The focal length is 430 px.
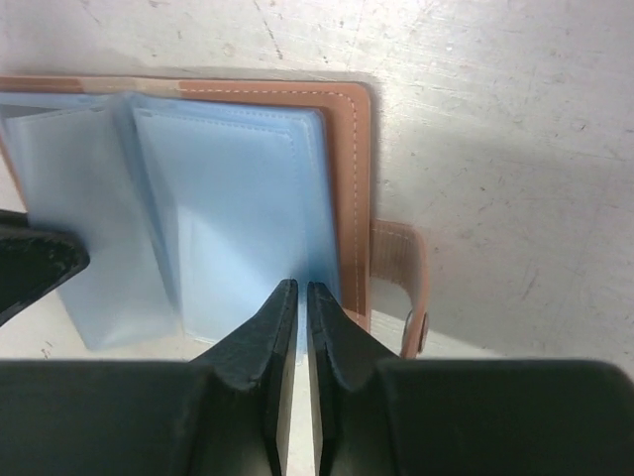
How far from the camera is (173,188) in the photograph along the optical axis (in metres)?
0.15

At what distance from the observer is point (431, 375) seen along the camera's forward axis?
3.3 cm

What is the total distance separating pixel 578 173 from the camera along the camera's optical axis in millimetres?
105

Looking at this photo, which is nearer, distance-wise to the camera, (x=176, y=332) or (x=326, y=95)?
(x=326, y=95)

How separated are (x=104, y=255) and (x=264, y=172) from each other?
70 millimetres

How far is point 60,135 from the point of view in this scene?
0.13 meters

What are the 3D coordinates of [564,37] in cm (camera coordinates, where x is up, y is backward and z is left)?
(4.4, -9.3, -5.4)

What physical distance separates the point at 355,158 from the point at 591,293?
0.246 ft

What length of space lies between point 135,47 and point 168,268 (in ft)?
0.26

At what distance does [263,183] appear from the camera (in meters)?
0.13

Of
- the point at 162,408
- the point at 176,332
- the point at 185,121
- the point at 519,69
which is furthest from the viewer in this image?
the point at 176,332

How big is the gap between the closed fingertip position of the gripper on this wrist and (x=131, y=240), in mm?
65

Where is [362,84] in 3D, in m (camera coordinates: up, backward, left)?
(0.041, -0.115, -0.012)

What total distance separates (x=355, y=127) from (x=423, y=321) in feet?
0.22

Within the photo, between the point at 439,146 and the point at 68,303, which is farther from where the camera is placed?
the point at 68,303

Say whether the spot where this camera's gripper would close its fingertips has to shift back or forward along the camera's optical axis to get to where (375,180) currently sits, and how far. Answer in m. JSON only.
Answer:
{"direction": "back", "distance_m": 0.022}

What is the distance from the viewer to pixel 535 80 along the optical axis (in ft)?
0.33

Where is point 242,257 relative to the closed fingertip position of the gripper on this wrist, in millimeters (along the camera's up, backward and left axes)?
(11, -1, 21)

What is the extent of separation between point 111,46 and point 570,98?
0.451ft

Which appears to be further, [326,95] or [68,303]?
[68,303]

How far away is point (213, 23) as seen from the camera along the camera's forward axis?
124 mm

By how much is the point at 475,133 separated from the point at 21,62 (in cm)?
16.8

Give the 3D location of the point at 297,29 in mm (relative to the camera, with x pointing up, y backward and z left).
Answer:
(56, -115, 5)

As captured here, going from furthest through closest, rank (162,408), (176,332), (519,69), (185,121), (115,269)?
(176,332), (115,269), (185,121), (519,69), (162,408)

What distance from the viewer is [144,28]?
0.438 ft

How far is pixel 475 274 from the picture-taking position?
129 millimetres

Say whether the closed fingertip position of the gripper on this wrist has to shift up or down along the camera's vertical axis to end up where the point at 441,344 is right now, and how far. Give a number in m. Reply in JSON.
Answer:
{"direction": "down", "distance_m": 0.018}
